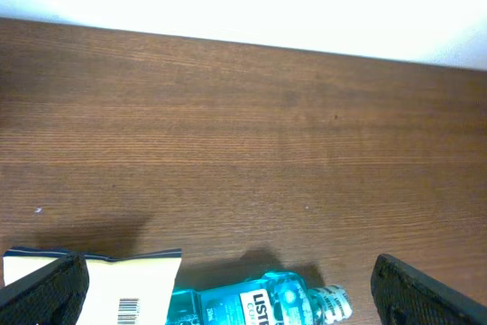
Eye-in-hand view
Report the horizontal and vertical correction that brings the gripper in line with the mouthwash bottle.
3.7 centimetres right, 14.3 centimetres down
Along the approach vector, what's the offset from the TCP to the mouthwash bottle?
Approximately 10.7 centimetres
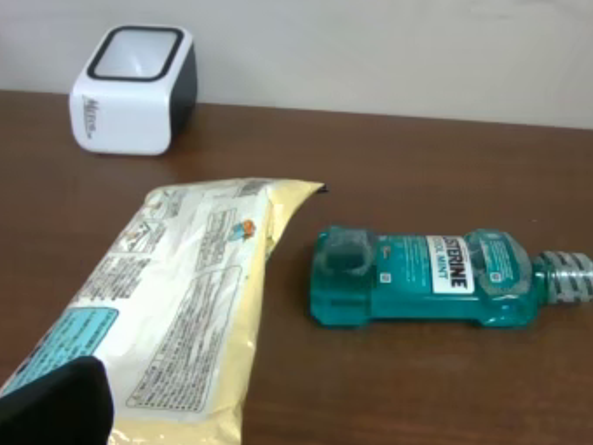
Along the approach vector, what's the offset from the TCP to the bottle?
Approximately 20.8 centimetres
